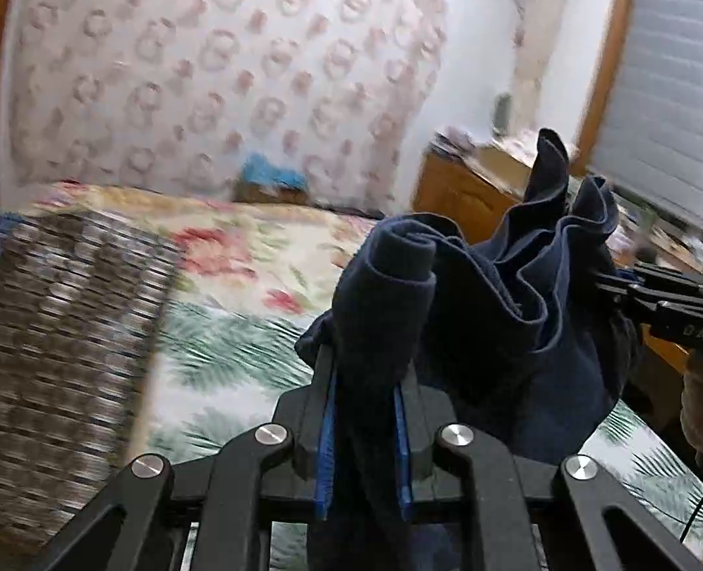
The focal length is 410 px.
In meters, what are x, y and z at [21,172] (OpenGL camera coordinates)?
(-1.739, 0.551, -1.539)

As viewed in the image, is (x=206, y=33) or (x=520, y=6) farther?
(x=520, y=6)

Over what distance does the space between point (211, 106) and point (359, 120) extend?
800mm

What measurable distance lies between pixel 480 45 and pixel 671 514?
250.1 cm

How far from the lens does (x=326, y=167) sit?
2161 millimetres

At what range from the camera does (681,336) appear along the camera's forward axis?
15.5cm

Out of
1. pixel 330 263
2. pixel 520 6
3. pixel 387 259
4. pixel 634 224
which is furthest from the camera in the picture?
pixel 520 6

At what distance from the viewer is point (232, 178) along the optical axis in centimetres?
201.0

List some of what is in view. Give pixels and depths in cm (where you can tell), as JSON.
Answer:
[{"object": "dark navy garment", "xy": [507, 289]}, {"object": "floral cover", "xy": [244, 277], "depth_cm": 97.5}, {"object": "folded checkered blanket", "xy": [34, 343]}]

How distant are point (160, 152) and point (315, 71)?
0.890 m

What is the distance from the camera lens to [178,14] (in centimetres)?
148.2

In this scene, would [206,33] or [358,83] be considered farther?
[358,83]

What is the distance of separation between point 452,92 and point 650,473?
2.303 m

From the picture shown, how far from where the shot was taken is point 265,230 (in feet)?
4.194

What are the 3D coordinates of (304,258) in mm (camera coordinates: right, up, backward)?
(-136, 76, -1173)

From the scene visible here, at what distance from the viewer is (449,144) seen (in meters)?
2.241

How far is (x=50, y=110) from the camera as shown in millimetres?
1461

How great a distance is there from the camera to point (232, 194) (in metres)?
2.043
